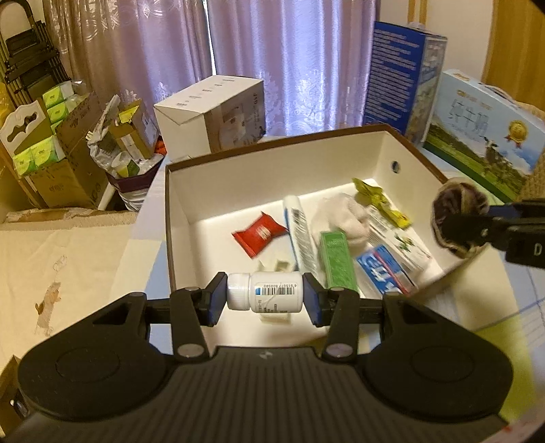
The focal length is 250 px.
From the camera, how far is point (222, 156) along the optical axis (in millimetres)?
315

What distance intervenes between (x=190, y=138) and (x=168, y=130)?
6.0 cm

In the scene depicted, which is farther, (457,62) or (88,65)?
(88,65)

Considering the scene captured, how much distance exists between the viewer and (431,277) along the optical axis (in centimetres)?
29.6

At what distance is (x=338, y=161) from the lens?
382mm

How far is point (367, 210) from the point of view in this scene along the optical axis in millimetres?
355

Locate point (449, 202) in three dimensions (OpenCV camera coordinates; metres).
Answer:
(0.136, -0.010, 0.153)

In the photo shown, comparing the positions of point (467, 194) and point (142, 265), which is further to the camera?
point (142, 265)

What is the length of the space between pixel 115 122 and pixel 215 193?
73.4cm

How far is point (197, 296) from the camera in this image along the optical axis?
10.6 cm

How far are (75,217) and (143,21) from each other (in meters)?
1.030

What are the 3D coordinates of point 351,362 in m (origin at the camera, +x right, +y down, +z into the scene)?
(0.022, 0.038, 0.056)

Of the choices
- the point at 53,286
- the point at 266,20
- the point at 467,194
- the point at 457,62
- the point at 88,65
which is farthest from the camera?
the point at 88,65

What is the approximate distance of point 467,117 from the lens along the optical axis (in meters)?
0.376

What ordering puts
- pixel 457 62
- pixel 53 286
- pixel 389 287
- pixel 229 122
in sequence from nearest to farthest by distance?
1. pixel 389 287
2. pixel 229 122
3. pixel 457 62
4. pixel 53 286

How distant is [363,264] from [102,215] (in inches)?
34.56

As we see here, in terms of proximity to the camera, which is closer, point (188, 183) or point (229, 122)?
point (188, 183)

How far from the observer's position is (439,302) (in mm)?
274

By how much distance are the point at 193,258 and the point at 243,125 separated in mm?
267

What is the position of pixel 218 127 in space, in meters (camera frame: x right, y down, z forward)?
(-0.080, -0.147, 0.402)

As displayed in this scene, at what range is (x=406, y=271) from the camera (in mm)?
280

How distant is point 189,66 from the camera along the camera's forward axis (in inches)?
45.14

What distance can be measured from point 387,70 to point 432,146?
26.4 cm
